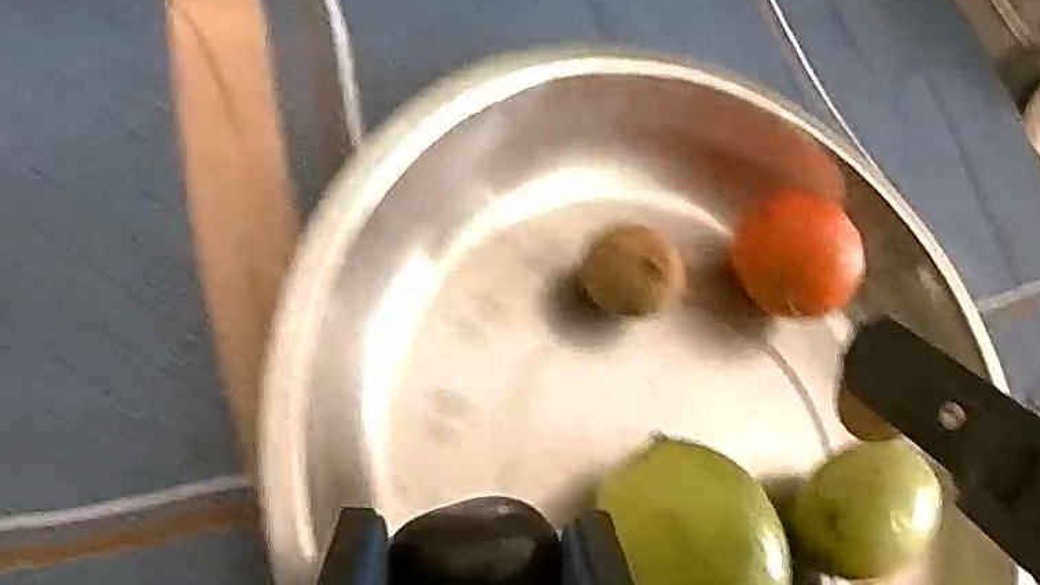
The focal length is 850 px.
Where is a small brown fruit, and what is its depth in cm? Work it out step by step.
Pixel: (629, 276)
Endpoints: (598, 308), (667, 239)
Size in the image = √((667 − 598)² + (308 − 239)²) = 98 px
True size ≈ 2.5 cm
Depth = focal length × true size ÷ size in the image = 850 × 2.5 ÷ 98 = 21.7 cm
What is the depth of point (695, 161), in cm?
24.2
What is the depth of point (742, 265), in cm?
23.3
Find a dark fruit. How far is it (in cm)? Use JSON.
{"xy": [469, 567], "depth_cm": 11.3}
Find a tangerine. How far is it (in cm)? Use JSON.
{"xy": [797, 251], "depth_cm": 22.0}
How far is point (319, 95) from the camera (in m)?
0.206
